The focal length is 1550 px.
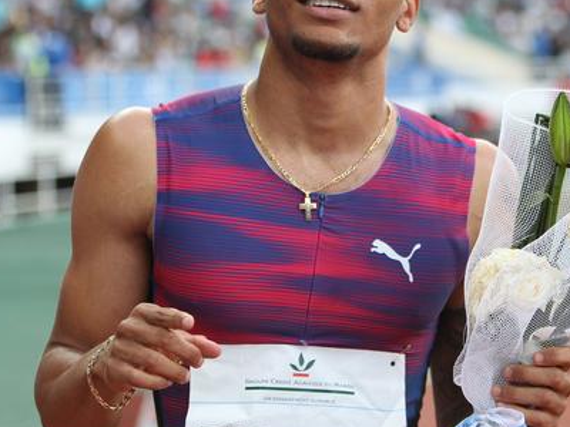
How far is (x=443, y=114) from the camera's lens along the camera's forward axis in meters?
21.7

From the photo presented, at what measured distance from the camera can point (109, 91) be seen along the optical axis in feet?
64.6

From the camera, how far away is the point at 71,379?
264cm

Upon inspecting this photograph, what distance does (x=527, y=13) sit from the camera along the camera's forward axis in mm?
32033

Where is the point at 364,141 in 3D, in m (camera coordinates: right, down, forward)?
(0.15, -0.14, 2.92)

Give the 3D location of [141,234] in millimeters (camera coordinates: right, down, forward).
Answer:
(-258, 37, 2806)

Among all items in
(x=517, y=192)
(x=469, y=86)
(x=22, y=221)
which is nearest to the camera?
(x=517, y=192)

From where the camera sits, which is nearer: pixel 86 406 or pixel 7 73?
pixel 86 406

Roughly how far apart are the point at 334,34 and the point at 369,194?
1.01 ft

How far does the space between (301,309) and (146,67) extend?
18507 millimetres

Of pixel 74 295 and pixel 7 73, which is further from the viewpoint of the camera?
pixel 7 73

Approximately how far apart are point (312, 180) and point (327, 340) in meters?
0.30

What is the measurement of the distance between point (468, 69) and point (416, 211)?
90.6 ft

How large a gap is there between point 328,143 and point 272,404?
0.50m

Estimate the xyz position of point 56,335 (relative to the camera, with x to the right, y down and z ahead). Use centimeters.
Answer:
(-41, 22, 282)

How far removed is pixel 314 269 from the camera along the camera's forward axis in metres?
2.78

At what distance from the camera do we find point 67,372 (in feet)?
8.73

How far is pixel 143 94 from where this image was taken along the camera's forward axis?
1974cm

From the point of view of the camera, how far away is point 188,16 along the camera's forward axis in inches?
946

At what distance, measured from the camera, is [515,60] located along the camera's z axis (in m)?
30.2

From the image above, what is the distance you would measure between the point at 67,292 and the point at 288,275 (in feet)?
1.30

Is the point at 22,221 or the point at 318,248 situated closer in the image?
the point at 318,248

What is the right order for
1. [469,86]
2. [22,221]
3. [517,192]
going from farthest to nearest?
[469,86] > [22,221] > [517,192]
